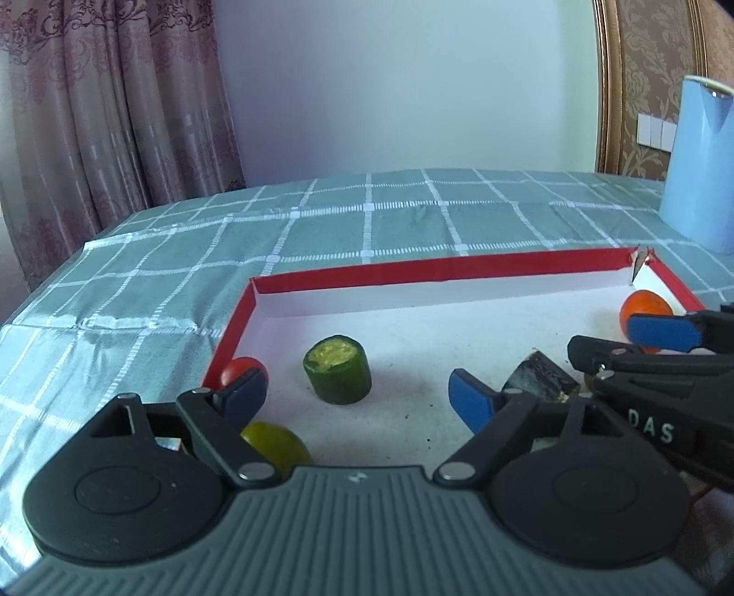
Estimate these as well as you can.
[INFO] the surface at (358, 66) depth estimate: 35.2 in
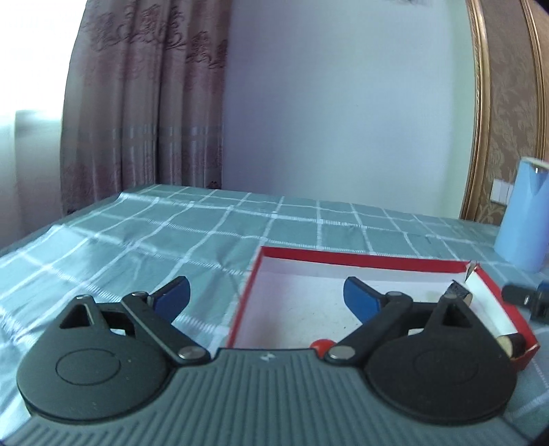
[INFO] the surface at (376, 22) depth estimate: 33.3 in
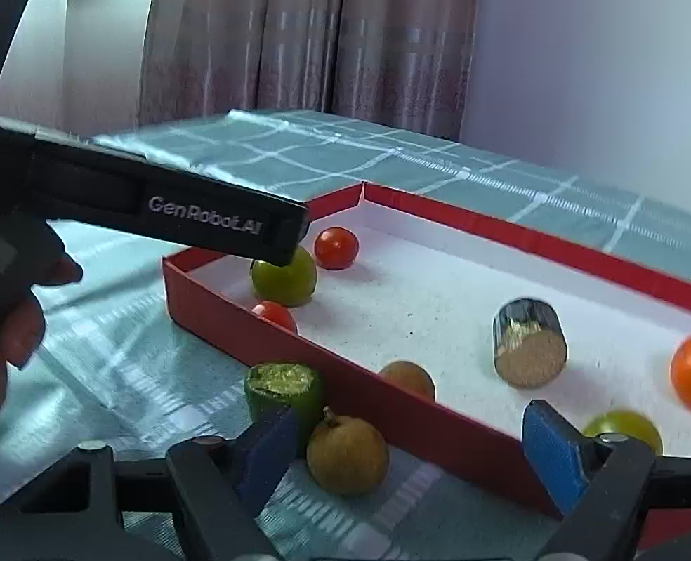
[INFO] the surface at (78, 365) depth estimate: 8.8 in
